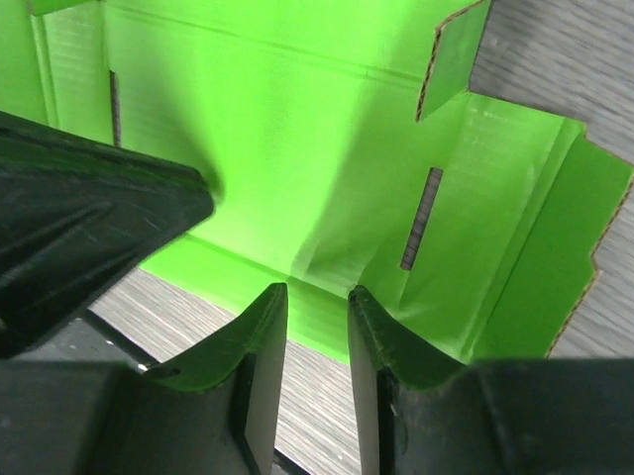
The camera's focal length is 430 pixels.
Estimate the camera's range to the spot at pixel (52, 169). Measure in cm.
about 11.2cm

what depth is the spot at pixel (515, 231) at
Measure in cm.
about 11.7cm

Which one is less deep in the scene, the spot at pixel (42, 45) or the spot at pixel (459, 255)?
the spot at pixel (459, 255)

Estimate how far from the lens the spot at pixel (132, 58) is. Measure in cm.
about 15.3cm

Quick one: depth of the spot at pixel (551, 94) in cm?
about 10.2cm

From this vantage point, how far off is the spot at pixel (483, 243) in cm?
about 12.2cm

